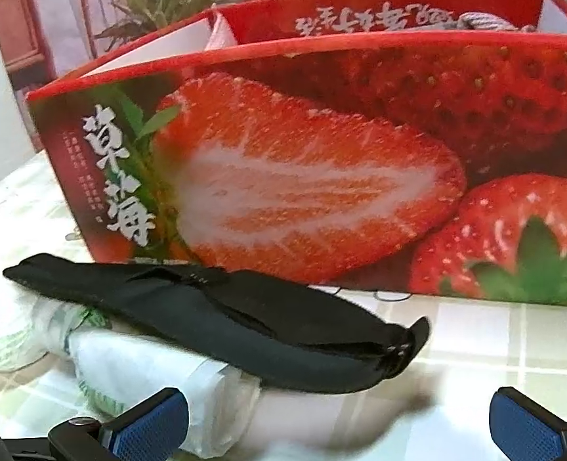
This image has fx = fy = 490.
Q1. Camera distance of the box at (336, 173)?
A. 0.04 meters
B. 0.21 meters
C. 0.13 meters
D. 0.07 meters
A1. B.

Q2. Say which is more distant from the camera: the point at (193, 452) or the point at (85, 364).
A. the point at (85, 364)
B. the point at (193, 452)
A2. A.

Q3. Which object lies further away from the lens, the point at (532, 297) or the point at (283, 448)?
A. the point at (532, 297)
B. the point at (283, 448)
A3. A.

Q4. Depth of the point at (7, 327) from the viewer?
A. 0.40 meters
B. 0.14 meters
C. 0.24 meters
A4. C.

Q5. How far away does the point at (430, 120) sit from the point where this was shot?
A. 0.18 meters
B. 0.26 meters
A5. A.

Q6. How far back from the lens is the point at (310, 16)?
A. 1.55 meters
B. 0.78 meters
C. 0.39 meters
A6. C.

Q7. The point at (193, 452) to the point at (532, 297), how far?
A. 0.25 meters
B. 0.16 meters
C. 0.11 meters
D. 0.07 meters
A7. B.

